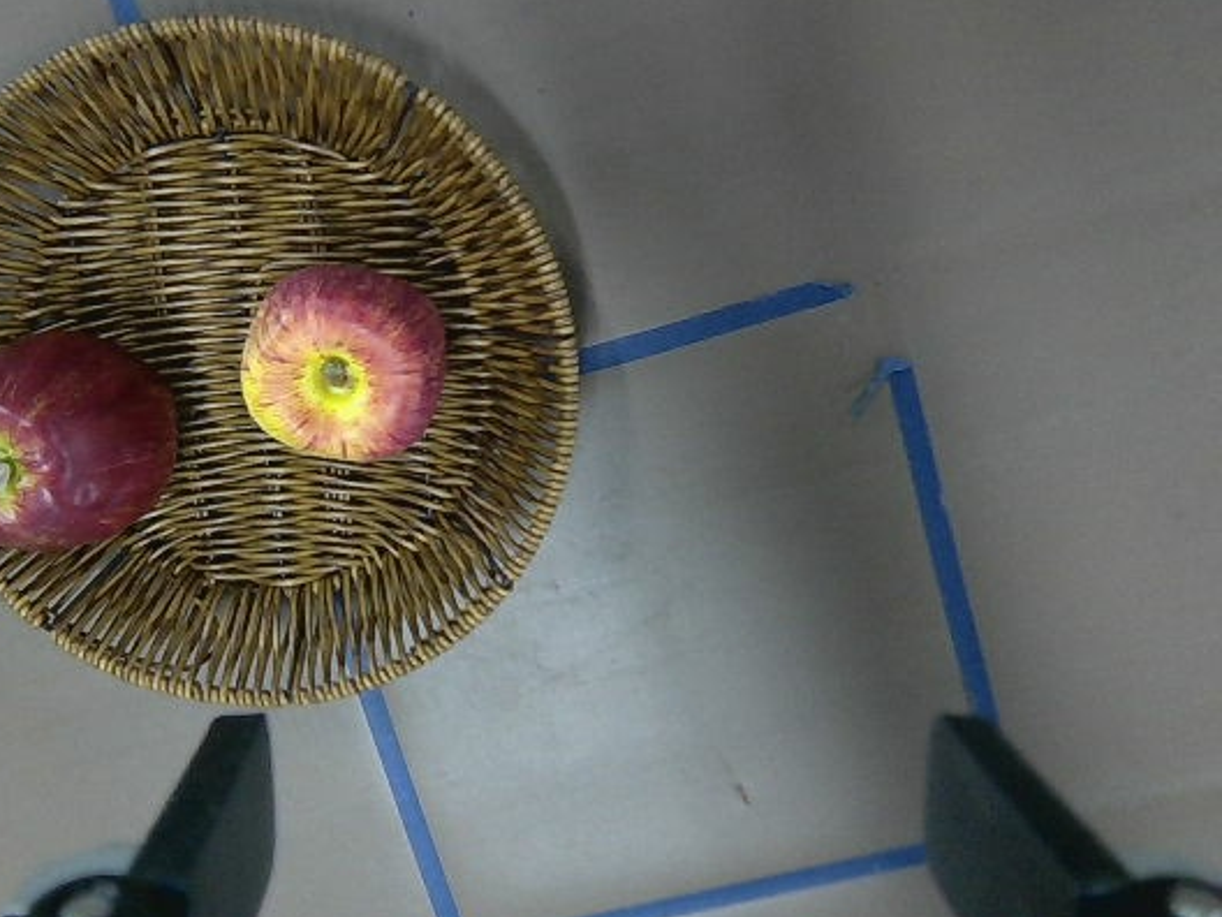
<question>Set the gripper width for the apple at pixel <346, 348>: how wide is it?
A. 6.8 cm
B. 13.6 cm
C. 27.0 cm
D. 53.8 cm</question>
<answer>A</answer>
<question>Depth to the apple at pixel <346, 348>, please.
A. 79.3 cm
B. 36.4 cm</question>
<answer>B</answer>
